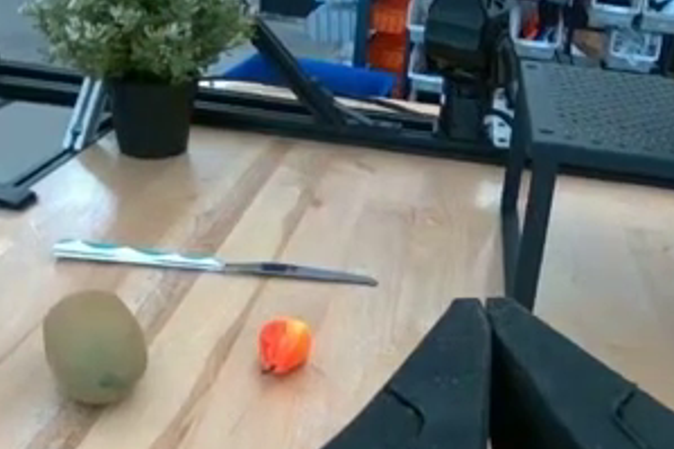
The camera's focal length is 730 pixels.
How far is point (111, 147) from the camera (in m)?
0.703
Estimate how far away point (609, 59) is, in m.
2.244
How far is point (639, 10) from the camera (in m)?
2.140
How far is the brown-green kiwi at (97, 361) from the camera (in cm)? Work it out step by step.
True size ~ 6.1 cm
Edges: (85, 291), (105, 402)
Apparent size = sqrt((105 - 85)**2 + (402 - 291)**2) = 113 px
Distance = focal length * true size / apparent size = 730 * 6.1 / 113 = 39.4 cm
